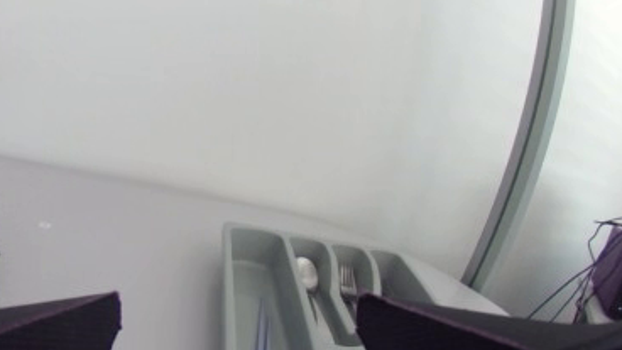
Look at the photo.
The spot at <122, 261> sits 17.7 inches from the camera.
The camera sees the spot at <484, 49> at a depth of 33.1 inches.
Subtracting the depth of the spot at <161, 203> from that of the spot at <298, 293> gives -10.2 inches.
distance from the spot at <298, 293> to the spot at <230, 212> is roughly 13.7 inches
